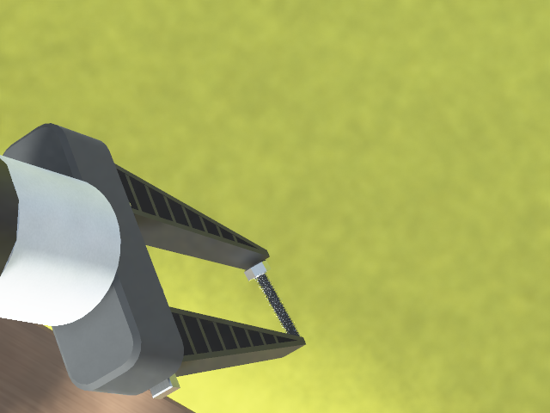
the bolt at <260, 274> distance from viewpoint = 25 in
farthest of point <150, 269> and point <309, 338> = point <309, 338>
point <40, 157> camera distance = 21 in
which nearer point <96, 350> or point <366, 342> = point <96, 350>
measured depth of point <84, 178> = 20 in
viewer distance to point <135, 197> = 22 in
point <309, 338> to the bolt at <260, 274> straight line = 48 in
